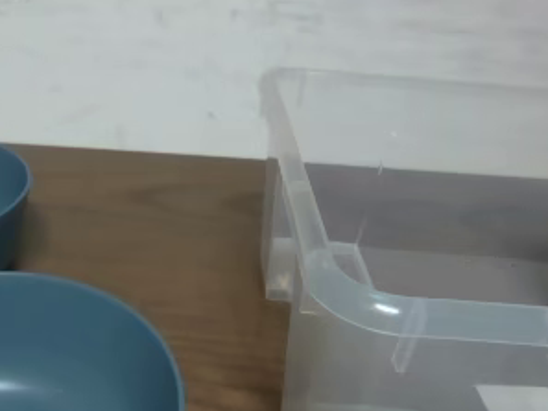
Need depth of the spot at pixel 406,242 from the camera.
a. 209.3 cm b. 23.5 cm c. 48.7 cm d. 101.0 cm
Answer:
c
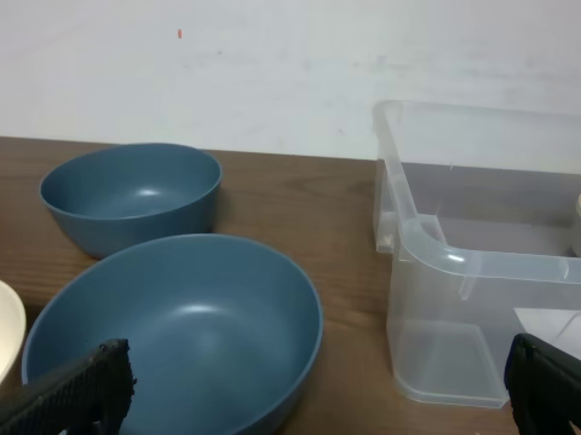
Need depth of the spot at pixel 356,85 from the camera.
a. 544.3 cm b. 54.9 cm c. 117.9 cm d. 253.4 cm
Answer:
b
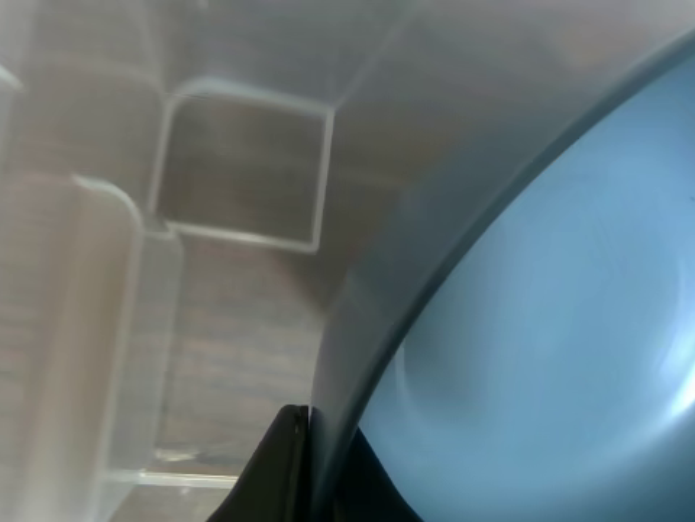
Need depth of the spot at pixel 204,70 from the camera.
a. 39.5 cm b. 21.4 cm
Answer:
b
